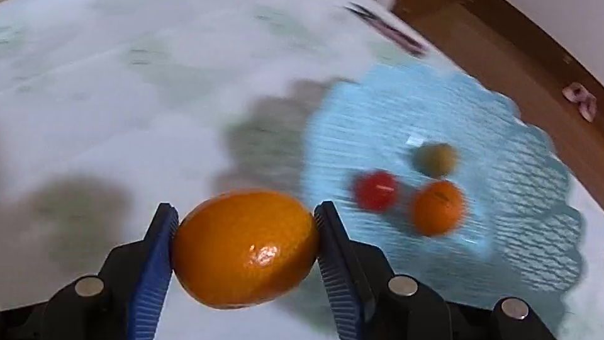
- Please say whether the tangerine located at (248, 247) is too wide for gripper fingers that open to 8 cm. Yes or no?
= No.
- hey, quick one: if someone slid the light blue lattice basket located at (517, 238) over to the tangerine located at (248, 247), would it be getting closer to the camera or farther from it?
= closer
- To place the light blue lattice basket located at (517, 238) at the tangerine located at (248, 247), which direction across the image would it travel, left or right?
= left
